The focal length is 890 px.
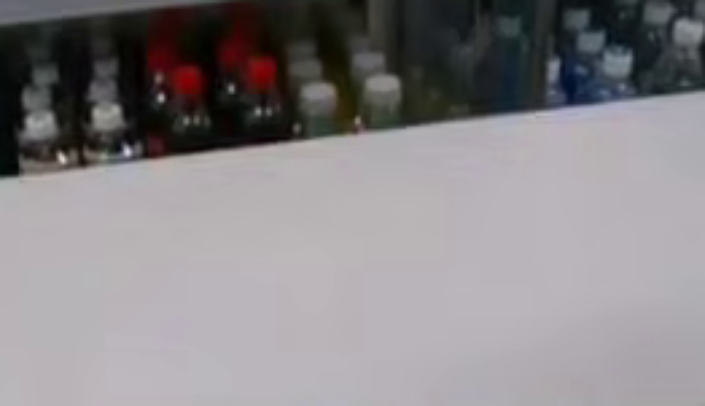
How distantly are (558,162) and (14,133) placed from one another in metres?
0.74

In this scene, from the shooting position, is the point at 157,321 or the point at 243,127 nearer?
the point at 157,321

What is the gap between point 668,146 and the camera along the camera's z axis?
36.9 cm

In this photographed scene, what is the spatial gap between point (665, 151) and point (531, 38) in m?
0.48

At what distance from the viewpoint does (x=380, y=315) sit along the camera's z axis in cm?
27.8

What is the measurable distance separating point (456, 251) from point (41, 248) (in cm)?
14.6

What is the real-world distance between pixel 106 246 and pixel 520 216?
0.15 metres

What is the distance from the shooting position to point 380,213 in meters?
0.33

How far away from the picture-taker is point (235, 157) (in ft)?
1.19

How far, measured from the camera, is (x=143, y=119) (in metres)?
0.93

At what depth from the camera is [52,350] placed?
263mm

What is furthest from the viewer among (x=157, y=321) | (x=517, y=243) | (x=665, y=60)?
(x=665, y=60)

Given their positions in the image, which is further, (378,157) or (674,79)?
(674,79)

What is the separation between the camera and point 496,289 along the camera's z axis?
29.1 cm

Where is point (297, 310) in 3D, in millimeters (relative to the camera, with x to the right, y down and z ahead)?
(-18, 34, 280)

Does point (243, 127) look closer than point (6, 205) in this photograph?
No

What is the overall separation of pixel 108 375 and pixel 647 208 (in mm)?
199

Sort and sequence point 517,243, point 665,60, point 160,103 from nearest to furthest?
point 517,243
point 160,103
point 665,60

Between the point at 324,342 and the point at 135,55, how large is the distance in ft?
2.67

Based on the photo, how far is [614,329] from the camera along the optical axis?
0.901 feet

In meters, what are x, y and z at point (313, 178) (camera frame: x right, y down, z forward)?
(-0.016, -0.009, 0.348)

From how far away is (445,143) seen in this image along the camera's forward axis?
1.219 feet

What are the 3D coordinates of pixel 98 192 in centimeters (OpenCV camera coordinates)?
(-9.9, -0.4, 33.9)
